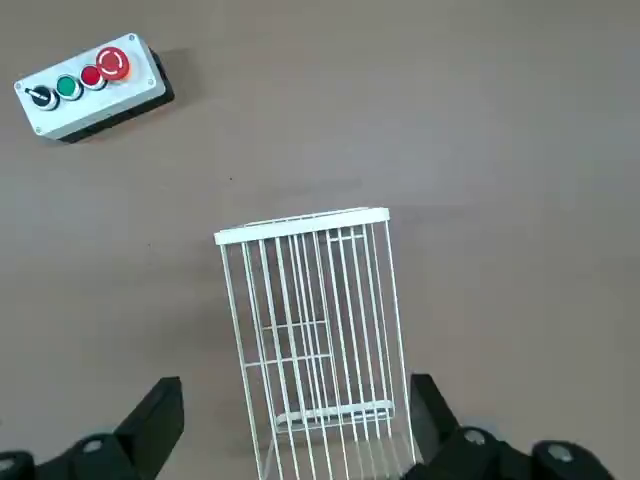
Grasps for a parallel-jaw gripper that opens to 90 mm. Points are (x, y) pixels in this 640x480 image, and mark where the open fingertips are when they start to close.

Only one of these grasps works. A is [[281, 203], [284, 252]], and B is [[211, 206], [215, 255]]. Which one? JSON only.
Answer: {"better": "A", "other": "off_balance"}

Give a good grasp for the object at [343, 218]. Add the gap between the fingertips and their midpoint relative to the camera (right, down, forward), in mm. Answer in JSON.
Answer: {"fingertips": [[300, 208], [304, 241]], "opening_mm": 35, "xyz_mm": [-20, -18, 413]}

